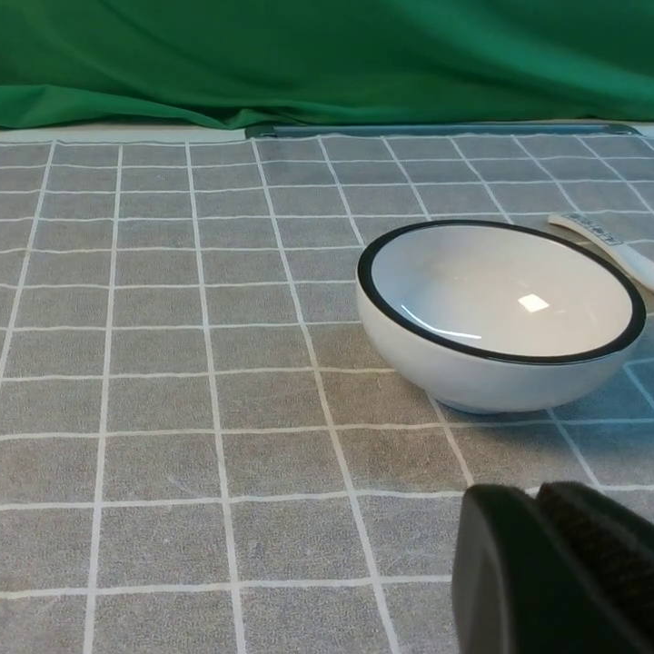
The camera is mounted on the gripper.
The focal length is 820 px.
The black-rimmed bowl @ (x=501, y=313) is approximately 111 millimeters in width.
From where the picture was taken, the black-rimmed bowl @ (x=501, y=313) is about 371 millimeters away.
